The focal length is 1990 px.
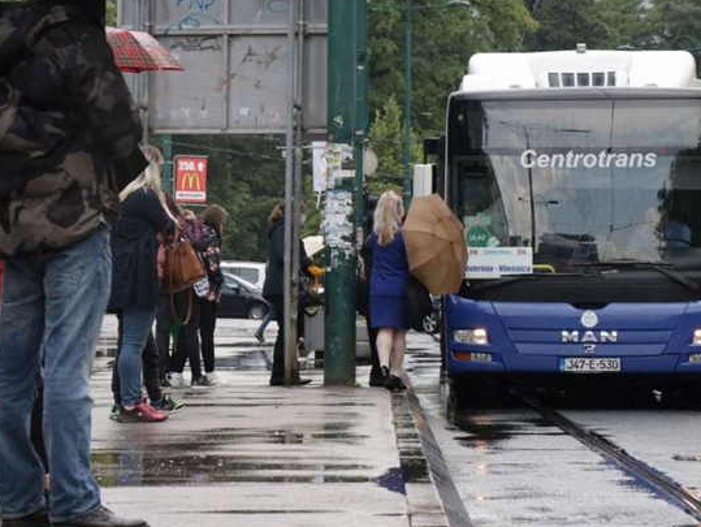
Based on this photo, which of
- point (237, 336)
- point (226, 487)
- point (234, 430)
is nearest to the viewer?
point (226, 487)

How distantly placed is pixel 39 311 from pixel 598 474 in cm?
483

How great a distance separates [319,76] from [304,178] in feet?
178

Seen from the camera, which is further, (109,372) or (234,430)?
(109,372)

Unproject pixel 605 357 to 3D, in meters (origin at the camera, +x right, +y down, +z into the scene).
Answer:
(2.06, 0.76, 16.11)

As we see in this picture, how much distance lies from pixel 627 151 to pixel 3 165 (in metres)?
10.4

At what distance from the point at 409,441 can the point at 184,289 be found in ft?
14.3

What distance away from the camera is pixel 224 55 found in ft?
56.4

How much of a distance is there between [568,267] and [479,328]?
34.8 inches

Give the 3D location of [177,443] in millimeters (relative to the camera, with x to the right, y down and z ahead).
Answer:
(-943, 978, 10864)

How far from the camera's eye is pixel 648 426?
14926mm

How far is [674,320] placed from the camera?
16.0m

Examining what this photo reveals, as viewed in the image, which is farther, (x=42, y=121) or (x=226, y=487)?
(x=226, y=487)

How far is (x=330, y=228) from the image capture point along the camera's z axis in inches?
666

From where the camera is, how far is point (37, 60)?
682 cm

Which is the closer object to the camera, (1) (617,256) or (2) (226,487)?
(2) (226,487)

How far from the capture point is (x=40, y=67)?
22.4 ft

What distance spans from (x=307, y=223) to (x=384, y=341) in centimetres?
4127

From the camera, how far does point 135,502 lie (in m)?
8.00

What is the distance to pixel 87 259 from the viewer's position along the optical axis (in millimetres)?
6883

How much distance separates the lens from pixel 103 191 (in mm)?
6912

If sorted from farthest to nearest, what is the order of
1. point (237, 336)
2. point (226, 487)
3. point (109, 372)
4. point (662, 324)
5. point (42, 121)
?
point (237, 336)
point (109, 372)
point (662, 324)
point (226, 487)
point (42, 121)

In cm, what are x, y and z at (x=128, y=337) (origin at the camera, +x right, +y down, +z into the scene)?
(-141, 47, 1260)
